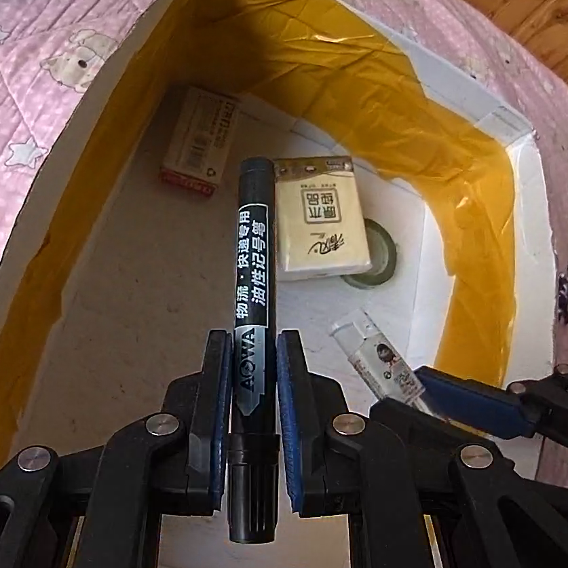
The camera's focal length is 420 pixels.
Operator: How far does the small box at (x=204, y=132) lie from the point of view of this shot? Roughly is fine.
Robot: The depth is 0.26 m.
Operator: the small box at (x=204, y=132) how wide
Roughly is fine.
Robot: I'd put it at 0.04 m.
